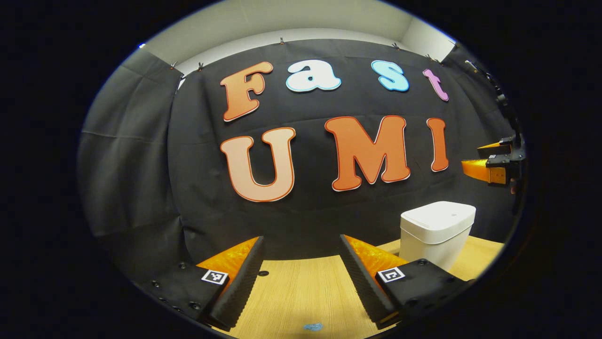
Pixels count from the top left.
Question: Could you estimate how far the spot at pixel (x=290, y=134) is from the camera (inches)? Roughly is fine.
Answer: roughly 22 inches

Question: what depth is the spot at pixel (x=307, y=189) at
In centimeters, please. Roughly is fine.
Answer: roughly 58 centimeters

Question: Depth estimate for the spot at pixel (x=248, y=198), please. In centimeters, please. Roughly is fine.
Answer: roughly 59 centimeters

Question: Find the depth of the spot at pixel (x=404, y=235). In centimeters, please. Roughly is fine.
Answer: roughly 34 centimeters

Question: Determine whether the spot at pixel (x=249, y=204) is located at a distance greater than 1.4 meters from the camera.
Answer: nope

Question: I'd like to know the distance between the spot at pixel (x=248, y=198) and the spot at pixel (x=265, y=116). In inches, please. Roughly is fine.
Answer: roughly 15 inches

